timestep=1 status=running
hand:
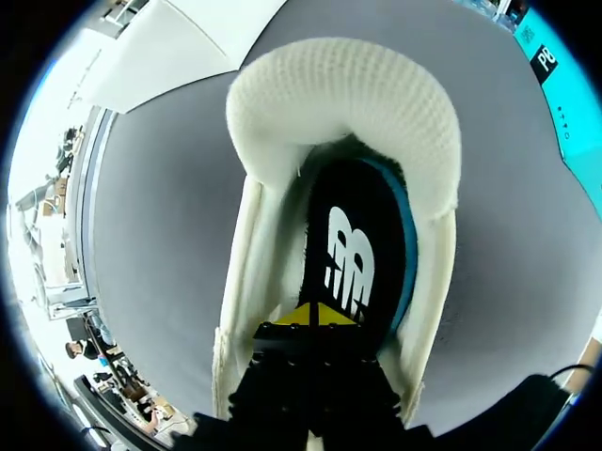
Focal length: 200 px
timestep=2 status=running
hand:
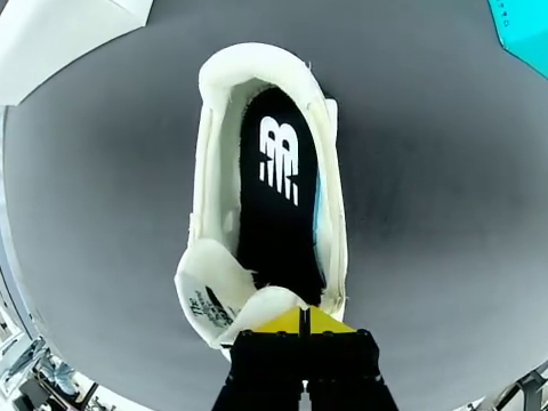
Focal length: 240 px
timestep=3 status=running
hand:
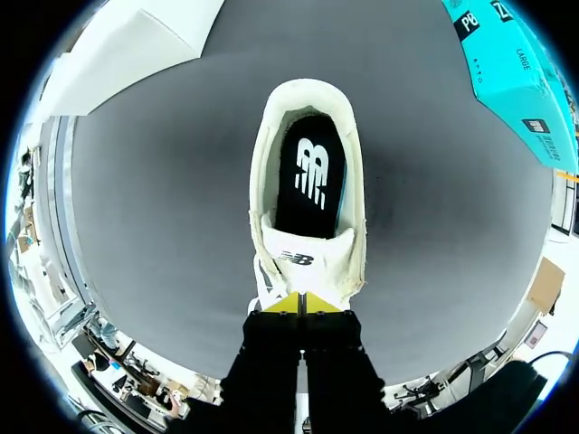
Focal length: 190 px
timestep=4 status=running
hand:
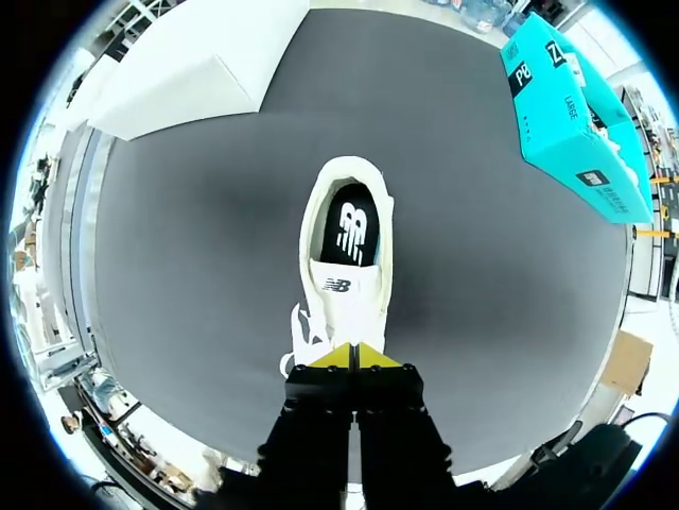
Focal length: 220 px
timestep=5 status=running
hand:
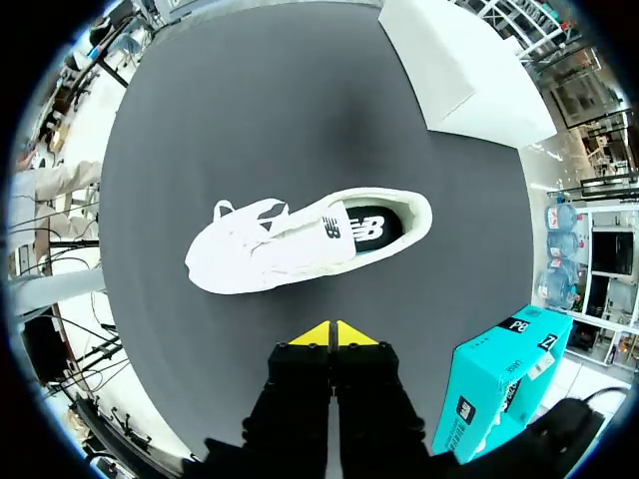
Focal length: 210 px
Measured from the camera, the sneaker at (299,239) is seven inches away.
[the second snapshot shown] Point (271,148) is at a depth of six inches.
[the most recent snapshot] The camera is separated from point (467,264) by twelve inches.
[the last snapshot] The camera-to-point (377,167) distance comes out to eleven inches.
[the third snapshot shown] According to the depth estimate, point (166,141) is seven inches from the camera.
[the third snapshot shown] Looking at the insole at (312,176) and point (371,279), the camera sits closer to the insole at (312,176).
